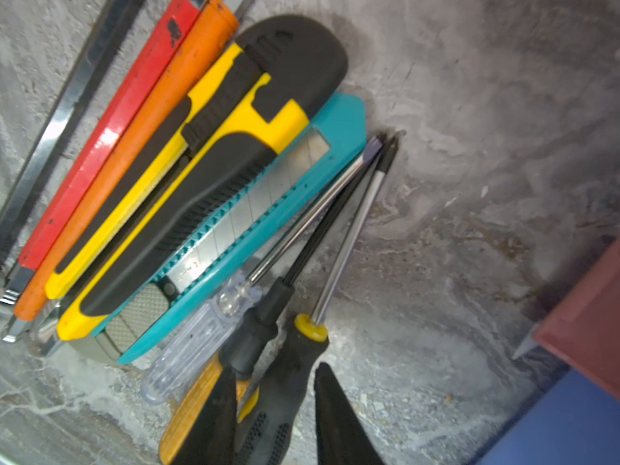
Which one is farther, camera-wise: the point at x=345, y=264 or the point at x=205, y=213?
Farther: the point at x=345, y=264
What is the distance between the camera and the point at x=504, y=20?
Roughly 0.099 m from the viewpoint.
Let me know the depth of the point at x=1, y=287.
Its depth is about 0.119 m.
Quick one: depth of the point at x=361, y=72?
About 0.101 m from the camera.
